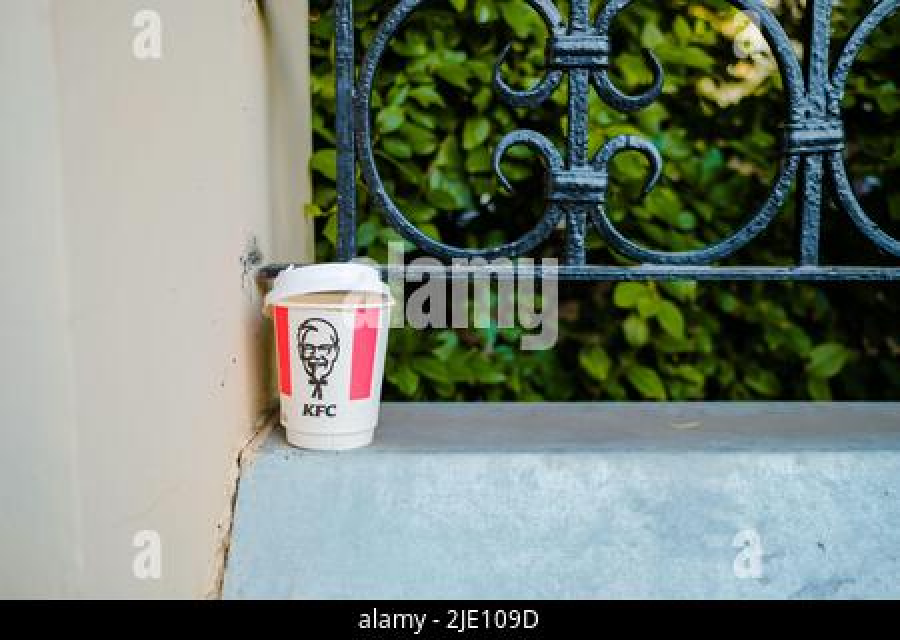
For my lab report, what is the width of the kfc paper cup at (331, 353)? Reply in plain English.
71 mm wide.
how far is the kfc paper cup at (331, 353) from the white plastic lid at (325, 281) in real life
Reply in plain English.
Close to 47 mm.
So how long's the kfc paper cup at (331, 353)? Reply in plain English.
Maybe 121 mm.
